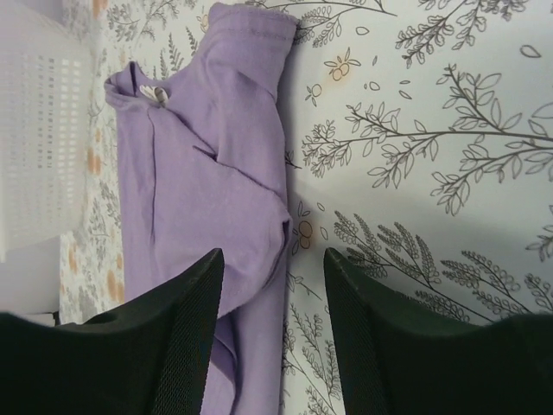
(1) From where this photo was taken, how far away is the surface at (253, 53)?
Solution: 15.2 centimeters
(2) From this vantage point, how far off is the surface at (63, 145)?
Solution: 45.9 centimeters
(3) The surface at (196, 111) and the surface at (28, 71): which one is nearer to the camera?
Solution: the surface at (196, 111)
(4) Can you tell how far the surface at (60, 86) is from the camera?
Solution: 42.0 centimeters
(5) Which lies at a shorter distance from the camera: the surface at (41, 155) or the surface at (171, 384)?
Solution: the surface at (171, 384)
